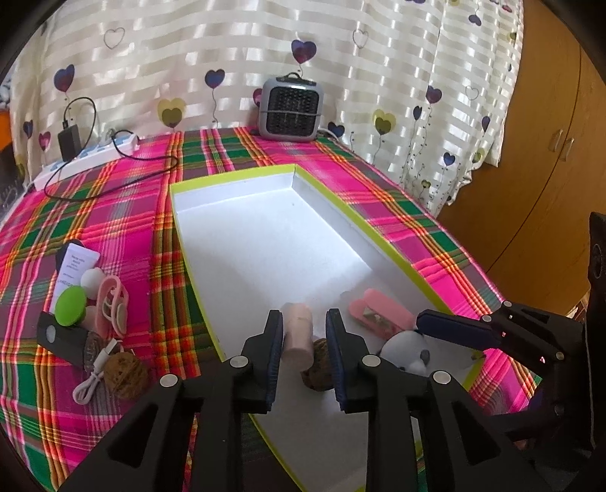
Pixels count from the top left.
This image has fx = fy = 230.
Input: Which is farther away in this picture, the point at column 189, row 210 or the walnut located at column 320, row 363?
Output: the point at column 189, row 210
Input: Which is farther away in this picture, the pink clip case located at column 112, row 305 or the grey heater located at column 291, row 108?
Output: the grey heater
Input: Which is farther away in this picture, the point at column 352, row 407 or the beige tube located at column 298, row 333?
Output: the beige tube located at column 298, row 333
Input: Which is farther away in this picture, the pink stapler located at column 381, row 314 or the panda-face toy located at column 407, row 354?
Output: the pink stapler
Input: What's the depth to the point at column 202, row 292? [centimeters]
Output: approximately 16.3 centimeters
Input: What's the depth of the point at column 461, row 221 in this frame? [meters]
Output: approximately 0.811 meters
